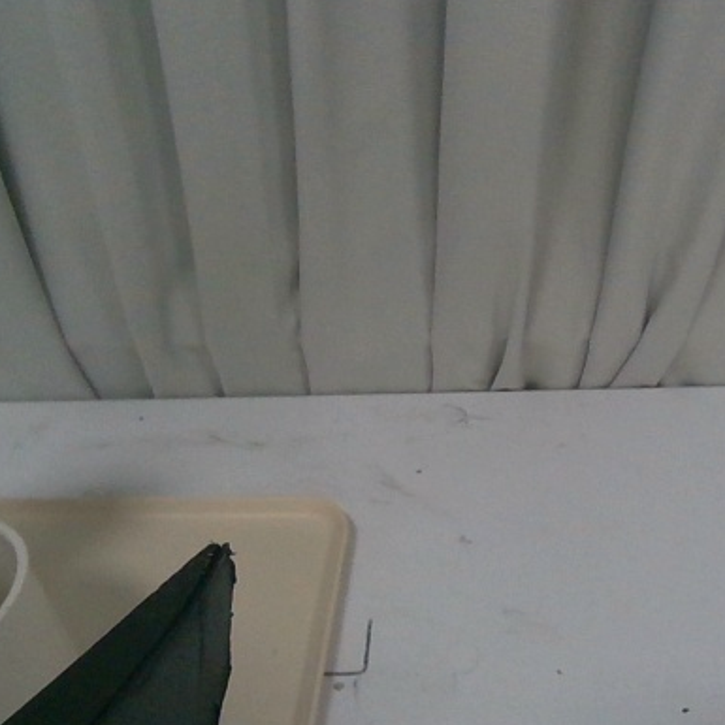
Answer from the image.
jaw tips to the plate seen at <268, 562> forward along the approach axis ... 27.0 centimeters
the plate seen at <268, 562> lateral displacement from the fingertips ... 12.1 centimeters left
